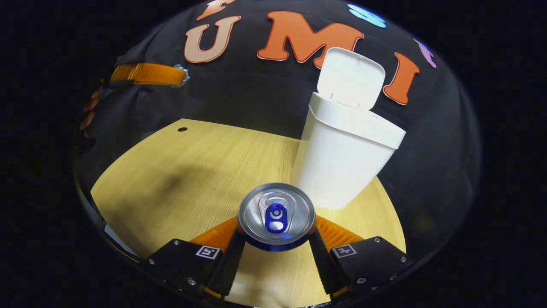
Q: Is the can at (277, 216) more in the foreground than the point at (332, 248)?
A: no
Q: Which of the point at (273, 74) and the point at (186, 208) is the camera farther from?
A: the point at (273, 74)
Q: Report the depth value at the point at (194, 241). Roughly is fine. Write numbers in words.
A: seventy-seven millimetres
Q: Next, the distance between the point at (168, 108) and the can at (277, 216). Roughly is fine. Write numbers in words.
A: eight hundred twenty-two millimetres
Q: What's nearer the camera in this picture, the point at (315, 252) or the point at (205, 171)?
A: the point at (315, 252)
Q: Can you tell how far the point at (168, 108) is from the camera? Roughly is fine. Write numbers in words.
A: five hundred forty millimetres
